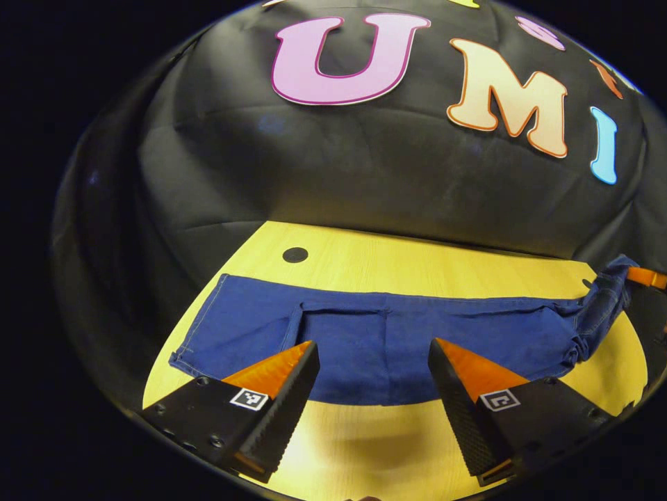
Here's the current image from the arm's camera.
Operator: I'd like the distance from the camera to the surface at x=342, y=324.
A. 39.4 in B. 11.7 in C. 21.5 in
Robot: B
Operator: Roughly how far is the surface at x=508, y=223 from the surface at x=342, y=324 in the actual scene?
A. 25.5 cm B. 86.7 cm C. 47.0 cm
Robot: C
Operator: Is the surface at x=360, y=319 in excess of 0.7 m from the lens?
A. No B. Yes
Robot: A
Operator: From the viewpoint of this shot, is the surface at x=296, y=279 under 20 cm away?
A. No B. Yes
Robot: A
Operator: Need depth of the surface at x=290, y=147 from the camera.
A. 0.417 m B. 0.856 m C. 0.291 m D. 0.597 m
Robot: A
